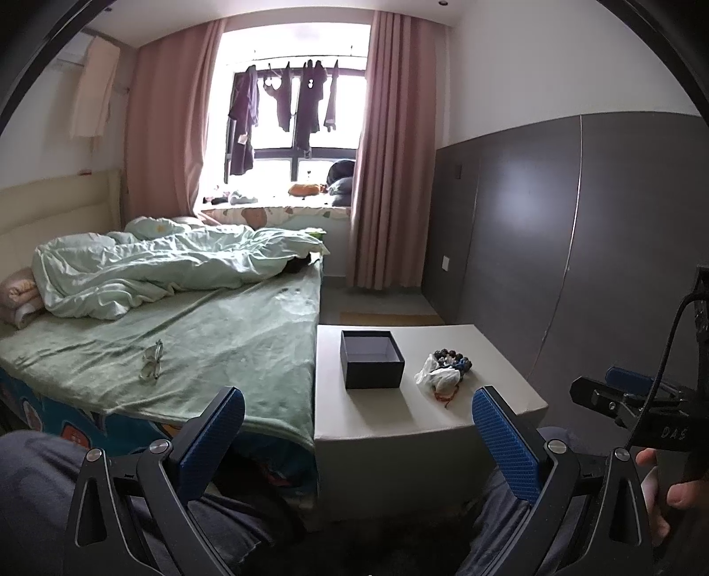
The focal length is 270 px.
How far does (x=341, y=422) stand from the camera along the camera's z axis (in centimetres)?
39.2

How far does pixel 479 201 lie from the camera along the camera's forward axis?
126.5 centimetres

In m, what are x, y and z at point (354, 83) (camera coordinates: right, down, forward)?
(-0.017, -2.339, 2.125)

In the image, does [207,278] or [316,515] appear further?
[207,278]

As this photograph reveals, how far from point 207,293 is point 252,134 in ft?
6.615

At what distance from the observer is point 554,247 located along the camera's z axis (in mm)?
759

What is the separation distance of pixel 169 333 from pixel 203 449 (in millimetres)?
645

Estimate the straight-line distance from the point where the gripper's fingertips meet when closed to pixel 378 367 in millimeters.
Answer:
340

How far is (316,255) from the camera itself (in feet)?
4.445

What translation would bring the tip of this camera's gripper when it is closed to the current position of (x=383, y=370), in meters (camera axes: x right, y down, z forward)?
(0.047, 0.074, 0.333)

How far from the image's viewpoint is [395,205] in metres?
1.836

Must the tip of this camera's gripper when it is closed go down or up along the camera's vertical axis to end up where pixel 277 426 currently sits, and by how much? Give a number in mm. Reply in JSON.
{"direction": "down", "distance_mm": 143}

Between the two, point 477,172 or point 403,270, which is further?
point 403,270

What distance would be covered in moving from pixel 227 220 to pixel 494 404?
2.200 metres

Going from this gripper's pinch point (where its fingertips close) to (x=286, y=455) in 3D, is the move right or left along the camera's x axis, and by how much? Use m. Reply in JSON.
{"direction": "left", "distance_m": 0.114}

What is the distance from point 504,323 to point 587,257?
20.93 inches

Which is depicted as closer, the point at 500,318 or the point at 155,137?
the point at 500,318

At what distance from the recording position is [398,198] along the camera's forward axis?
5.958 feet

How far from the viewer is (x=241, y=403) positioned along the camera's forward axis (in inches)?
4.11

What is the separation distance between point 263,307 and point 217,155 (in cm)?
251.4

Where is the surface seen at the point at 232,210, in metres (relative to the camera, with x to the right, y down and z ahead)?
(-0.966, -0.763, 1.876)

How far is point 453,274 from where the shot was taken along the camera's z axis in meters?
1.615

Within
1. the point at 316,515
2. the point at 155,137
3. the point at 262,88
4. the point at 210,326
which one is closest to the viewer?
the point at 316,515

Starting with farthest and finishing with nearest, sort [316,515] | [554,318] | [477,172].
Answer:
1. [477,172]
2. [554,318]
3. [316,515]

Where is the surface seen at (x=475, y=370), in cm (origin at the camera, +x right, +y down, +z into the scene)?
(25.5, 13.4, 53.7)

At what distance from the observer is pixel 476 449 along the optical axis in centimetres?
41.0

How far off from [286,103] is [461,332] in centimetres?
242.0
